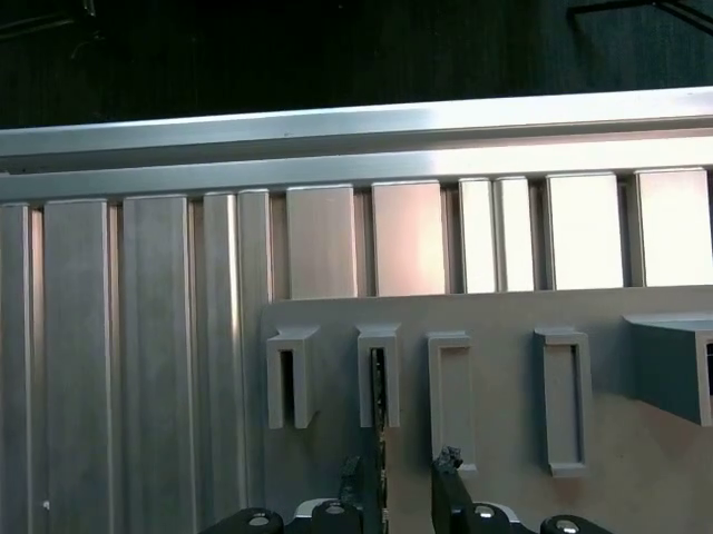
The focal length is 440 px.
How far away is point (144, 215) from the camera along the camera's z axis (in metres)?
0.21

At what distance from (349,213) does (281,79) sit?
926 millimetres

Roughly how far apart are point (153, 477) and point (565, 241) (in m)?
0.22

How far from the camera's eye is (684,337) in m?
0.16

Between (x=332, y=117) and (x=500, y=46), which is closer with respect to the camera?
(x=332, y=117)

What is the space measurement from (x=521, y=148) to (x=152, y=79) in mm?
1066

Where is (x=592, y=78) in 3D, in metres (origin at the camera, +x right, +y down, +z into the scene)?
(0.538, -0.442, 0.991)

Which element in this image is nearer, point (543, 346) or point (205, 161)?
point (543, 346)

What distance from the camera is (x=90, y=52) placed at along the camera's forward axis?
1.03 meters

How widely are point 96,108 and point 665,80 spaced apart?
4.288ft

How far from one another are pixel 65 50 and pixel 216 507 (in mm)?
1219

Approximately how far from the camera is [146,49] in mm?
1026

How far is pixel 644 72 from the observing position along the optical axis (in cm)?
98.5

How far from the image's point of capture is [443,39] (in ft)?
3.31

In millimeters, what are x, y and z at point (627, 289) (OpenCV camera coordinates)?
(120, 7, 193)

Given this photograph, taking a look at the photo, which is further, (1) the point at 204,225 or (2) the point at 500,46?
(2) the point at 500,46

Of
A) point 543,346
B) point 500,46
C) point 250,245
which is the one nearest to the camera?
point 543,346

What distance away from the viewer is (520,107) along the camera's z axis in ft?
0.66

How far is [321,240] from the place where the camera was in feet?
0.67

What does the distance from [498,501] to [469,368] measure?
0.06 m

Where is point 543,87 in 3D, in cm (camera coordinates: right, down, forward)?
(42.8, -42.2, 99.4)

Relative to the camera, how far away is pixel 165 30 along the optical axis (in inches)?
40.34

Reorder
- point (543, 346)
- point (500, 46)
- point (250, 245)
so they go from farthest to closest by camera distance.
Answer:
point (500, 46) > point (250, 245) > point (543, 346)
